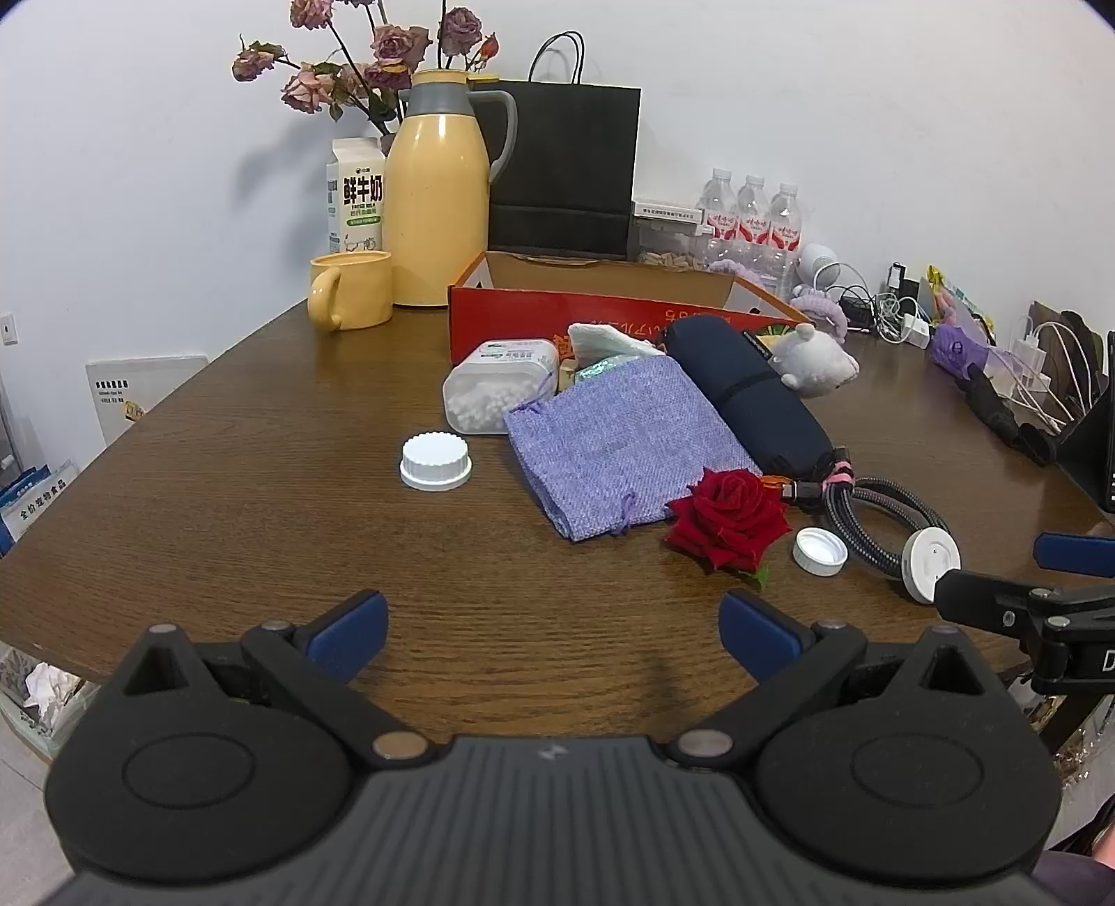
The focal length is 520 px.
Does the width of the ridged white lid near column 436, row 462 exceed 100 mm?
No.

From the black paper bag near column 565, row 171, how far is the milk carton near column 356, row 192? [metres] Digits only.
0.30

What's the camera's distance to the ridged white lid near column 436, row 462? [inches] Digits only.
11

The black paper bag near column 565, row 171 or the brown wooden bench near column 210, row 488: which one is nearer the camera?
brown wooden bench

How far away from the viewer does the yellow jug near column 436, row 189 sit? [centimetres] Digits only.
54

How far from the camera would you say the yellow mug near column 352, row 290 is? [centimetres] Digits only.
50

